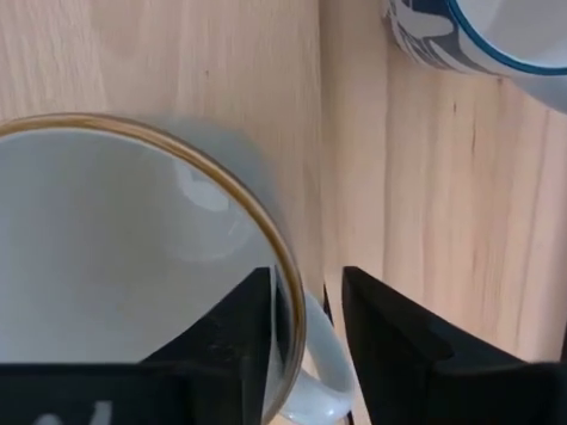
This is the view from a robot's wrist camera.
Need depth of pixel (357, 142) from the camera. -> Depth: 24.3 cm.
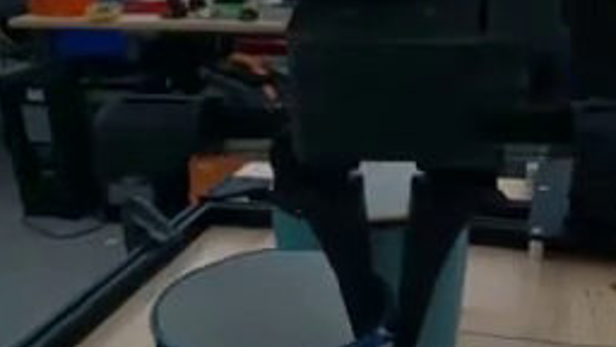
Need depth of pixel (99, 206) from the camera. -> Depth: 324.8 cm.
